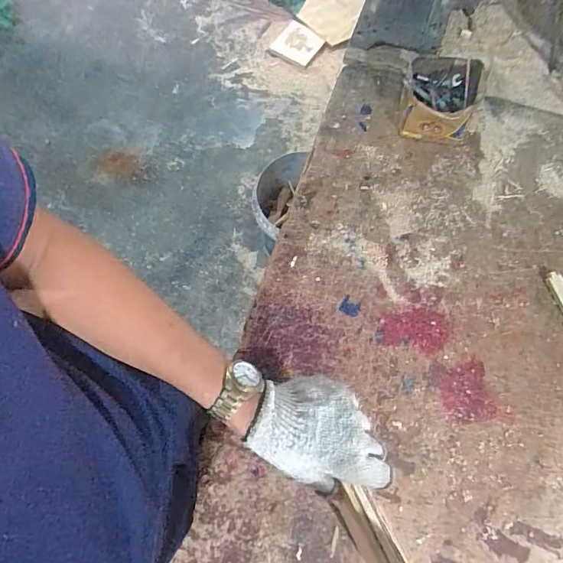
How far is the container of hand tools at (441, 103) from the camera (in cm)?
72.0
